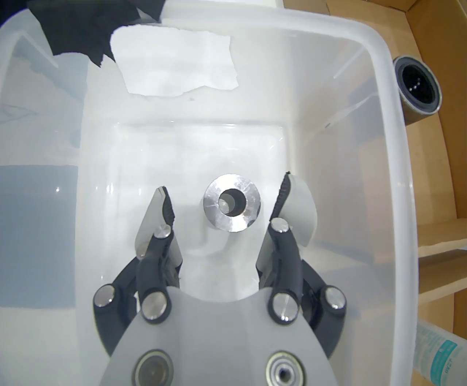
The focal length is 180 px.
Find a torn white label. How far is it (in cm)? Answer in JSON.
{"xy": [175, 62], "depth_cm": 10.3}
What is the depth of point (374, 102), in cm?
8.5
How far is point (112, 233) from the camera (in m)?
0.152
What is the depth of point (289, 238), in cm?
8.1
